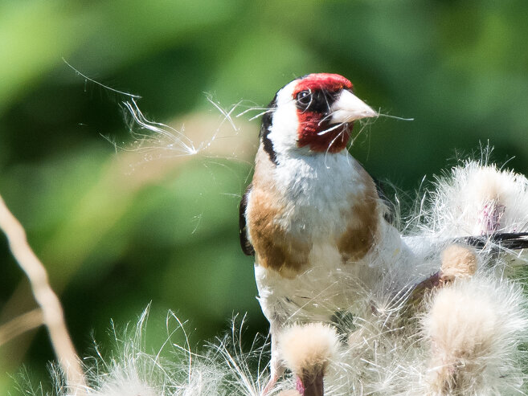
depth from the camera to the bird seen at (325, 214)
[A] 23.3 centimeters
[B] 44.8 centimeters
[B]
